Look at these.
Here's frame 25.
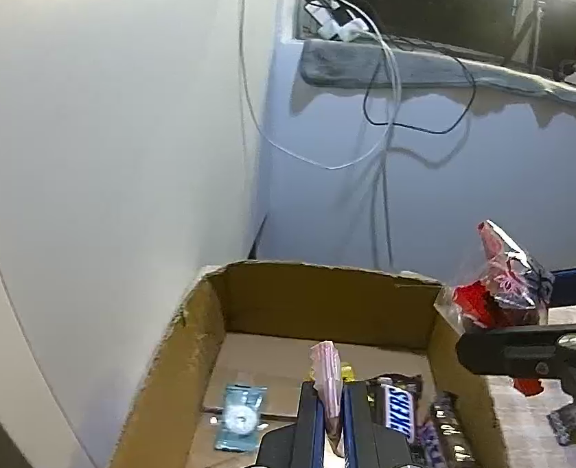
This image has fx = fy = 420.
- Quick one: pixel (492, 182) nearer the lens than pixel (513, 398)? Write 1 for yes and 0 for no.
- 0
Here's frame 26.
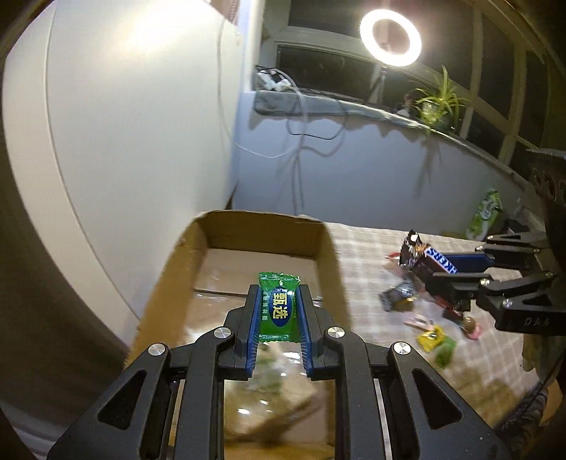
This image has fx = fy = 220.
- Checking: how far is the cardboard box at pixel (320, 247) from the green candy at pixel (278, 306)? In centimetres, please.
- Roughly 18.1 cm.
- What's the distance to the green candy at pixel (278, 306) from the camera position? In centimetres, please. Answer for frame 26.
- Close to 11.1 cm.
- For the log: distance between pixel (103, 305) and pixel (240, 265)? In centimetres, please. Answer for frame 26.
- 18.0 cm
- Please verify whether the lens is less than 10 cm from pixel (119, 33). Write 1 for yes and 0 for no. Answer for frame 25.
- 0
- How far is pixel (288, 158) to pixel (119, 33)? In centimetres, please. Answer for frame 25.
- ~55.4 cm
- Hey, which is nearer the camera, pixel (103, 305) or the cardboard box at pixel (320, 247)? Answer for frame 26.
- Going with pixel (103, 305).
